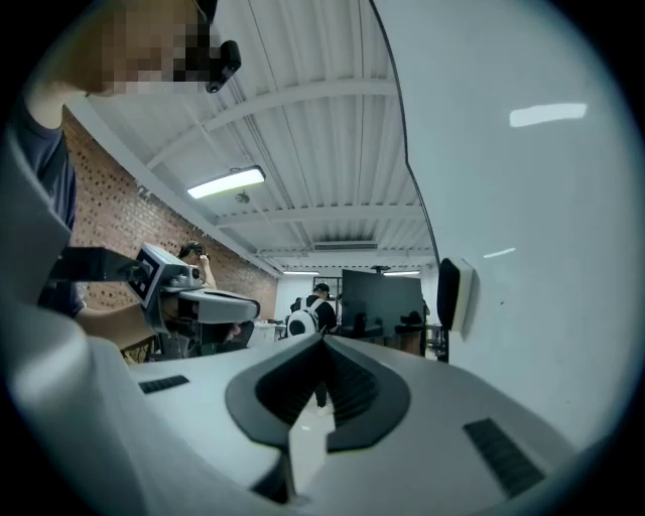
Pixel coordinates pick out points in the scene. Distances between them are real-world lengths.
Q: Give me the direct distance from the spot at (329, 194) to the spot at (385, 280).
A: approx. 1.52 meters
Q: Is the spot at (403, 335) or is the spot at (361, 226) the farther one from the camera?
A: the spot at (361, 226)
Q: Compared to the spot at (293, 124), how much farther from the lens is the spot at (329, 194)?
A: approx. 0.99 meters
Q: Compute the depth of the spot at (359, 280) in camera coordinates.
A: approx. 1.63 meters
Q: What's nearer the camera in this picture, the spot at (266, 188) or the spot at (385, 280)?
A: the spot at (385, 280)
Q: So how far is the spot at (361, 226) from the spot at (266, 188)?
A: approx. 1.98 meters
